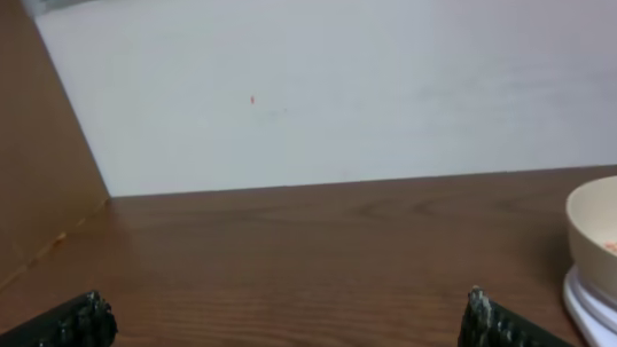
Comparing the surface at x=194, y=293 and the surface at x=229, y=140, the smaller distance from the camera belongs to the surface at x=194, y=293.
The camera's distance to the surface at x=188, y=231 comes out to 57.8 cm.
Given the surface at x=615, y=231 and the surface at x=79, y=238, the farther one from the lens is the surface at x=79, y=238.
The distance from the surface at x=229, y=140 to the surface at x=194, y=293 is 29.4 cm.
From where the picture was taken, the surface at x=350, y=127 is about 62.2 cm away.
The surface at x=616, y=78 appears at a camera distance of 55.5 cm.
